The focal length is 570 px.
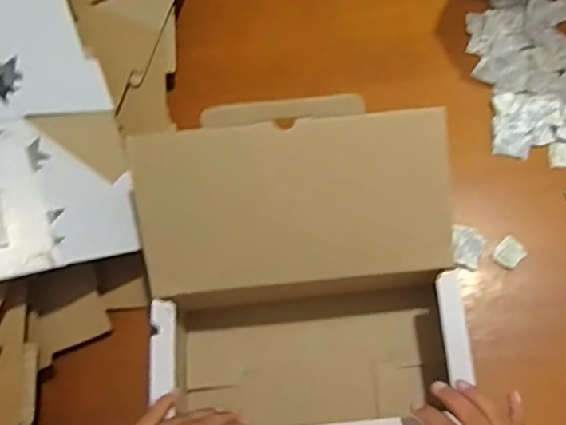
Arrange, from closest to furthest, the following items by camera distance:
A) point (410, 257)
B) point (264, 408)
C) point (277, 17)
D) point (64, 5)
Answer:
point (410, 257), point (264, 408), point (64, 5), point (277, 17)

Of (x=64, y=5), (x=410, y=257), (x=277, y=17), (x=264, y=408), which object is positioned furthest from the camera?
(x=277, y=17)

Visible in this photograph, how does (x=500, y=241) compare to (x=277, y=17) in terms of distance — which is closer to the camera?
(x=500, y=241)

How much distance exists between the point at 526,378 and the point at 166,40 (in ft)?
1.810

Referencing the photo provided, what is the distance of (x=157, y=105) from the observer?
68.3 cm

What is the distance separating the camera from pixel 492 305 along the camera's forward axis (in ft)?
1.906

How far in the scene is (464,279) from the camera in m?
0.594

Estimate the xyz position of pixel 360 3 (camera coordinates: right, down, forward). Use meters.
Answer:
(0.102, -0.266, 0.738)

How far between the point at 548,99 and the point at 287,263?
36.7cm

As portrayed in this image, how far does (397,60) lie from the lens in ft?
2.308

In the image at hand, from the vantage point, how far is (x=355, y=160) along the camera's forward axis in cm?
50.5

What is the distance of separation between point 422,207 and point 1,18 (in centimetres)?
44.1

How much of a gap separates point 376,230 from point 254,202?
0.115 meters

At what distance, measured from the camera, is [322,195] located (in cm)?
52.1

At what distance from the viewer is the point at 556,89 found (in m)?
0.642

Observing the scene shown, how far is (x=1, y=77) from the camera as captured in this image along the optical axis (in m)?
0.580

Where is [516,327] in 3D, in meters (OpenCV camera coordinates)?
(0.247, 0.121, 0.570)

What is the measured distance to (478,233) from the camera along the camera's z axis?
61.1 cm

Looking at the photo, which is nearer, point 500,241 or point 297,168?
point 297,168

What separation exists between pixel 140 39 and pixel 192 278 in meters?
0.303

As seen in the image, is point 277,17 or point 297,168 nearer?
point 297,168

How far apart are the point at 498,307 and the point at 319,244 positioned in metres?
0.212

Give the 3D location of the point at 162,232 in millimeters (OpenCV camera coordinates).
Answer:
(-107, 19, 542)
